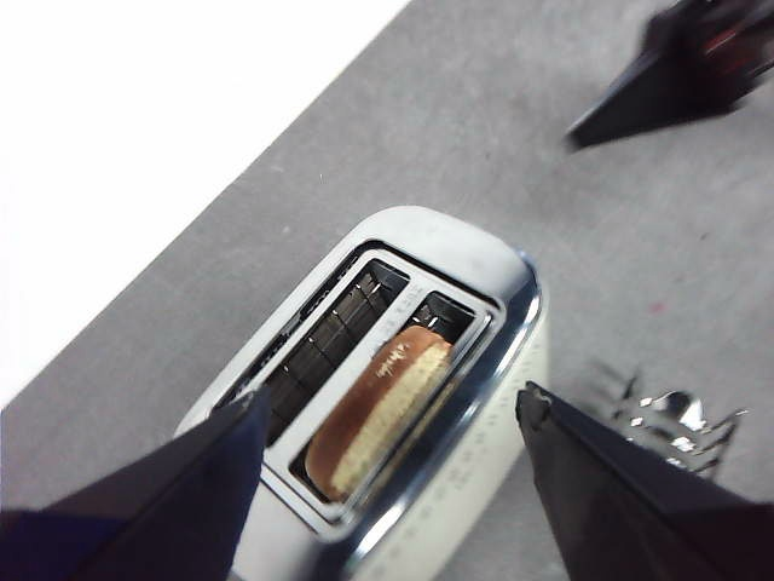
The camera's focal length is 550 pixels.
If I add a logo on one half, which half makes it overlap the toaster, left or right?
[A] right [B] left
A
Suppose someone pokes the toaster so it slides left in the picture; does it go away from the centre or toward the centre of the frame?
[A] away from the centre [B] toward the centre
B
